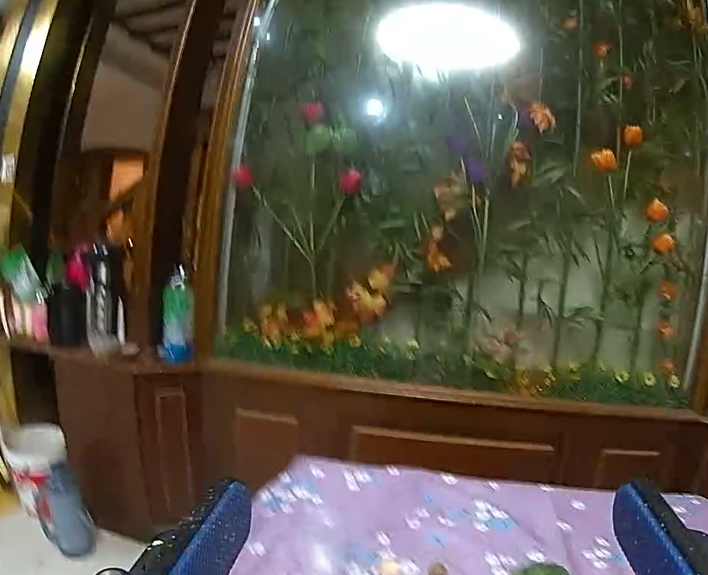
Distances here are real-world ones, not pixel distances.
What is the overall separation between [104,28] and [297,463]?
2.285 metres

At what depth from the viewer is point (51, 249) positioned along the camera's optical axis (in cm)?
187.1

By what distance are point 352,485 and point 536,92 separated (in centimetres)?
133.0

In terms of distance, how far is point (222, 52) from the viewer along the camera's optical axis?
1735mm

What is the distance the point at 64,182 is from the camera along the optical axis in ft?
6.194

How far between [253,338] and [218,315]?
6.07 inches

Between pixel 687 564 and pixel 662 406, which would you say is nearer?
pixel 687 564

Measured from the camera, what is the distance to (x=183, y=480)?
1565mm

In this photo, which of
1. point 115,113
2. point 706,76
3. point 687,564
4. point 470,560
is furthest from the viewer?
point 115,113

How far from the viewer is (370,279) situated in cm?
152.4

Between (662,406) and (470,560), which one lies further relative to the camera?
(662,406)

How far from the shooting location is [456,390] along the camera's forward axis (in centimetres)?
146.1

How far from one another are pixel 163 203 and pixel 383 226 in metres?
0.817

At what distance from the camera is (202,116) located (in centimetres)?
173.4

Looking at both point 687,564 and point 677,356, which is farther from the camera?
point 677,356

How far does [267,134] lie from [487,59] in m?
0.782

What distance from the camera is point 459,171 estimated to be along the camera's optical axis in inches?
57.19

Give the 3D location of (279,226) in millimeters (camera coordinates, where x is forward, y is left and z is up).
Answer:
(1573, 255, 208)

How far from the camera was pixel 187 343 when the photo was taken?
5.117 feet

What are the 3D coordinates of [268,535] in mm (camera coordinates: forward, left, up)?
(610, 137, -353)

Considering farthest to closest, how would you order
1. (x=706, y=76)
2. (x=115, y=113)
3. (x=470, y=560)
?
(x=115, y=113) > (x=706, y=76) > (x=470, y=560)

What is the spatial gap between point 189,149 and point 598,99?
1.507 metres

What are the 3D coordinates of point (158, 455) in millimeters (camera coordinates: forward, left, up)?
(1512, 725, -570)
